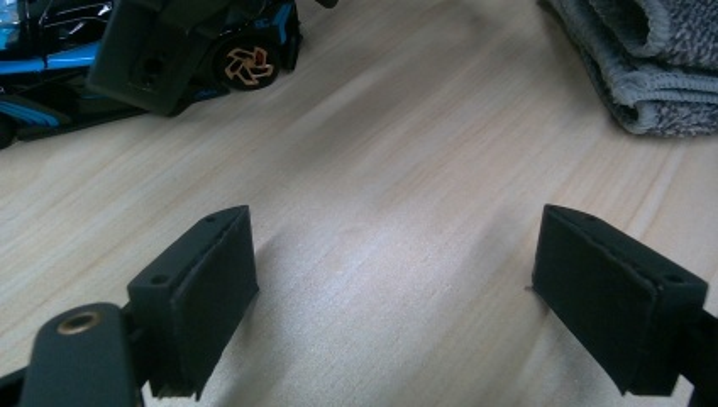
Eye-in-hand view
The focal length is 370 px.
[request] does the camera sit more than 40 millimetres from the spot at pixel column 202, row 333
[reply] Yes
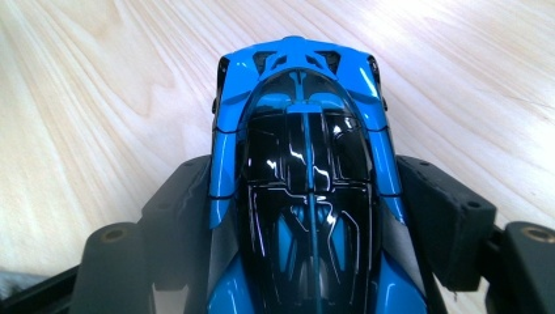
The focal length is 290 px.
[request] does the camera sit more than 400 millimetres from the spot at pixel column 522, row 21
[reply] No
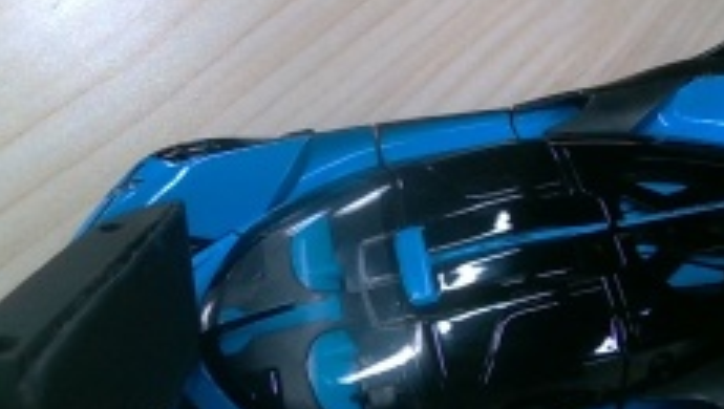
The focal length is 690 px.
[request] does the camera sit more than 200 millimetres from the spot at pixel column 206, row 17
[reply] No
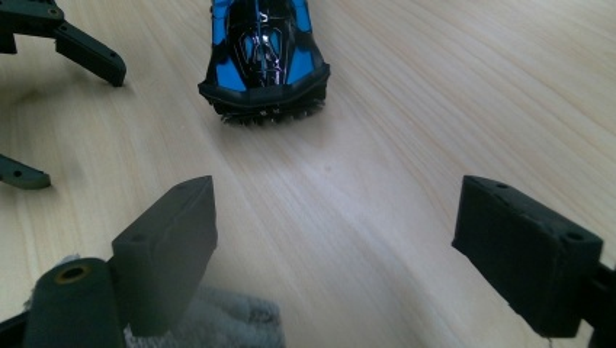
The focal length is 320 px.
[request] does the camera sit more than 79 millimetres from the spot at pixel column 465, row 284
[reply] Yes
